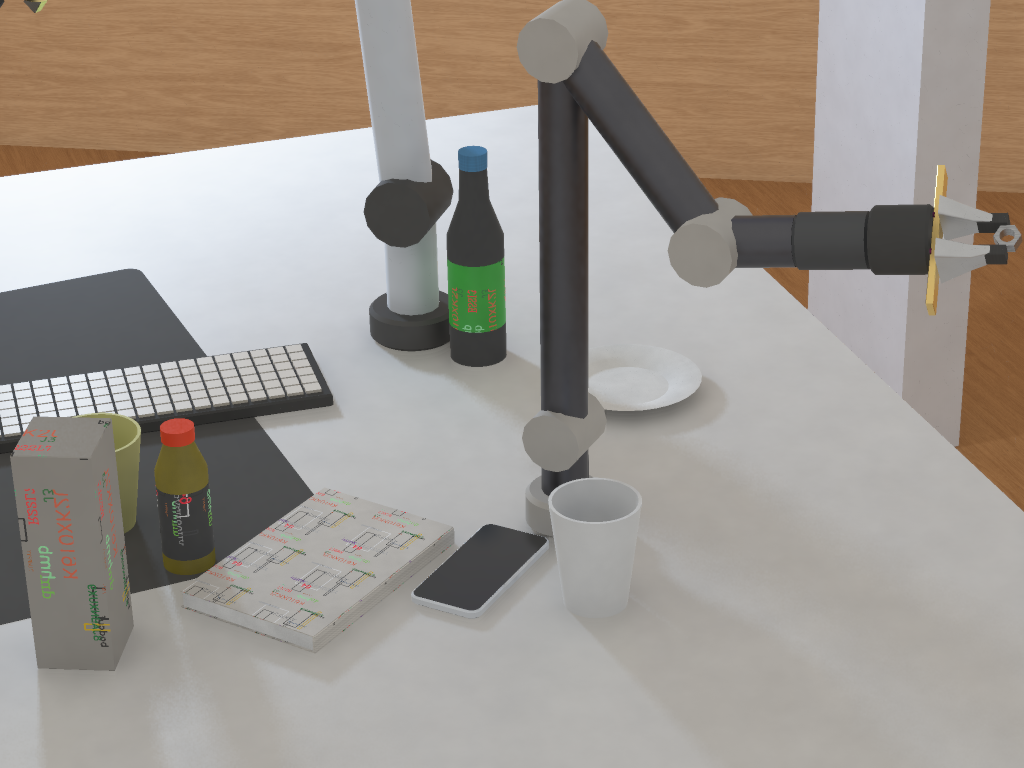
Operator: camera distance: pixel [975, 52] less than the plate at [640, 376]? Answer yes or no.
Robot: no
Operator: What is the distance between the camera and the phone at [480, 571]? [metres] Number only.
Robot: 2.13
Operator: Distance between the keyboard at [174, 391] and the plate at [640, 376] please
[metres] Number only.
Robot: 0.48
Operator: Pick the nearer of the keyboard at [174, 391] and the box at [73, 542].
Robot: box
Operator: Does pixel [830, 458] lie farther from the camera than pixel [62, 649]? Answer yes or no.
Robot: yes
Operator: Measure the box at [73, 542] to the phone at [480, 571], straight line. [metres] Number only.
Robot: 0.37
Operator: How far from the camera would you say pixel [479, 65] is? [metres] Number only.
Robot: 5.31
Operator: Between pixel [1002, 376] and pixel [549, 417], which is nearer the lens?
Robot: pixel [549, 417]
